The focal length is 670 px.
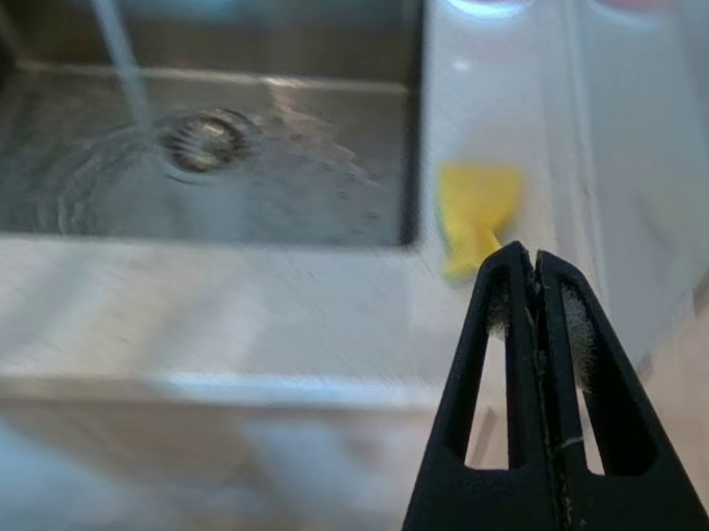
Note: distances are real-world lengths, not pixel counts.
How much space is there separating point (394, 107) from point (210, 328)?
18.74 inches

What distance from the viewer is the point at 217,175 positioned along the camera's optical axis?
0.821 meters

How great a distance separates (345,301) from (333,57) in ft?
1.483

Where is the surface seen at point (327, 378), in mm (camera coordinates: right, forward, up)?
(-16, 453, -76)

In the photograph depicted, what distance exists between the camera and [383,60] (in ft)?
2.731

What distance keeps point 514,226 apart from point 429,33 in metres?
0.222

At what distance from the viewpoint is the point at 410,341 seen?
46.4 centimetres

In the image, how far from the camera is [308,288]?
1.610 ft

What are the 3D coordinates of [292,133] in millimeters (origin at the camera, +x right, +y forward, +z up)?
(-70, 847, 159)

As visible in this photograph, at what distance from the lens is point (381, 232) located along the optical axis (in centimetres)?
76.6

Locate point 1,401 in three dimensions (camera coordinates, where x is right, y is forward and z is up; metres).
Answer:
(-0.243, 0.511, -0.097)

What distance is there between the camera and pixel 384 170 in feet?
2.662

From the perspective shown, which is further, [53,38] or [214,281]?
[53,38]

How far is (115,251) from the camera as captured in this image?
513 millimetres

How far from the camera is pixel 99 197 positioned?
811 mm

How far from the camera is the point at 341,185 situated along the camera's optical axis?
805 millimetres

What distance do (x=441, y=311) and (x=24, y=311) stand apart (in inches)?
11.09

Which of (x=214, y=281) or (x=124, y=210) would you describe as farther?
(x=124, y=210)

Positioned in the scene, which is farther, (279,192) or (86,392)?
(279,192)

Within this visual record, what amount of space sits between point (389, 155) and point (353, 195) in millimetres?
73

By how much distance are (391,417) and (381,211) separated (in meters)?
0.355
